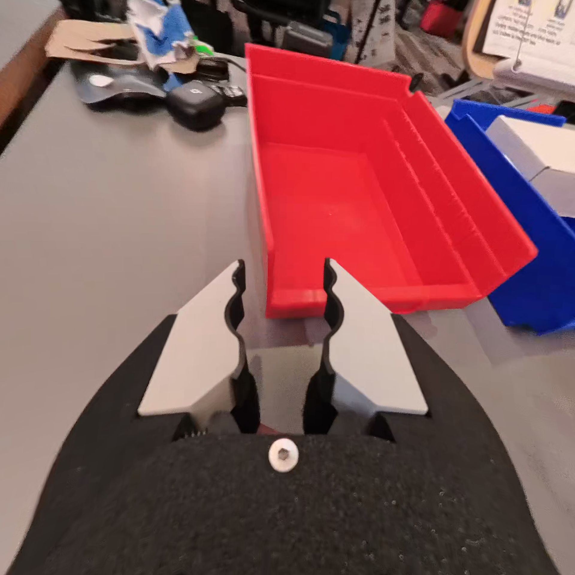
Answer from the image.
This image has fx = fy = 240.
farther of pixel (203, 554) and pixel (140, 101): Pixel (140, 101).
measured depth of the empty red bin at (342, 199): 32.8 centimetres.
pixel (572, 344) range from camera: 28.7 centimetres.
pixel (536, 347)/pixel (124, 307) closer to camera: Pixel (124, 307).
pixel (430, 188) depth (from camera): 27.5 centimetres.
